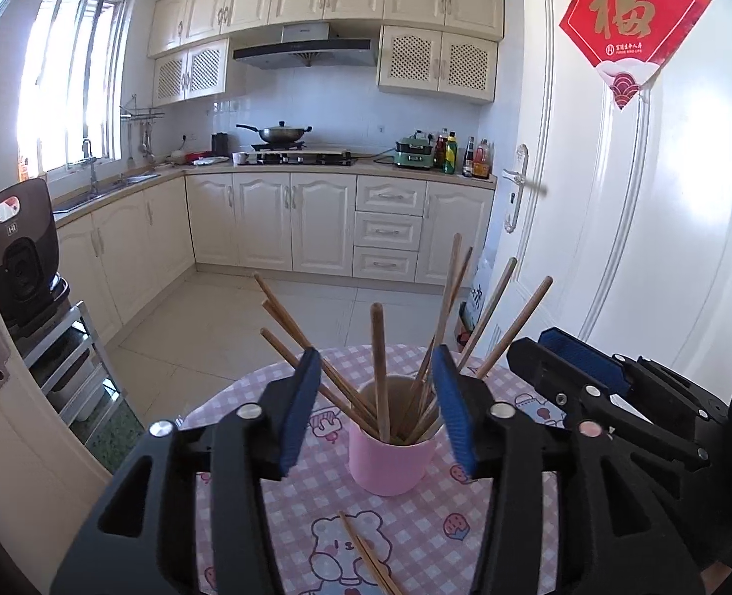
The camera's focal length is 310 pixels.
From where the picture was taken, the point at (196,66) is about 150.4 cm away.
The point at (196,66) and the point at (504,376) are 255.6 cm apart.
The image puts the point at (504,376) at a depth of 40.8 cm.
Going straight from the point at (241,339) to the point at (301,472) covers 133.9 cm.
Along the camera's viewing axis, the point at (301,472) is 27.9 cm out.
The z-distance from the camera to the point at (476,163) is 163.6 cm.
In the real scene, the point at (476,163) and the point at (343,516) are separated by 185.9 cm, point to point.
